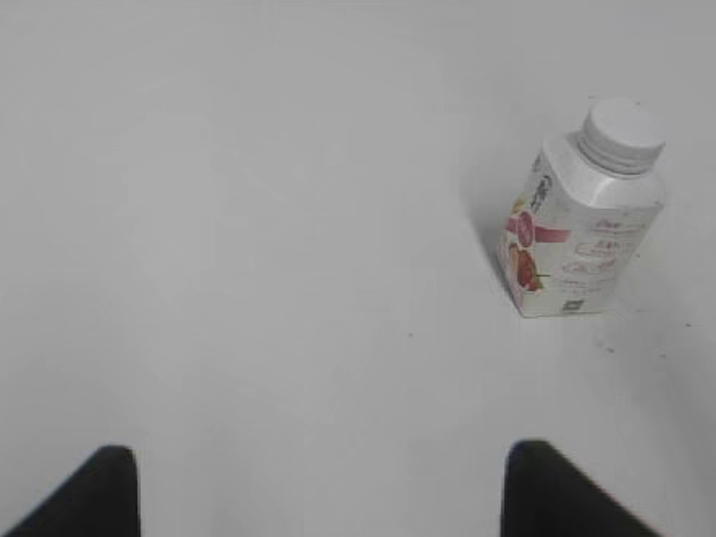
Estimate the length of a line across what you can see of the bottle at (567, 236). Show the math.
Physical size ≈ 12.9 cm
Endpoints: (523, 315), (642, 107)
Apparent size = √((642 − 523)² + (315 − 107)²) = 240 px
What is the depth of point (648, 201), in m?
0.358
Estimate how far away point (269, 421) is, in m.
0.392
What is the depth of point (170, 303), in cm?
43.8
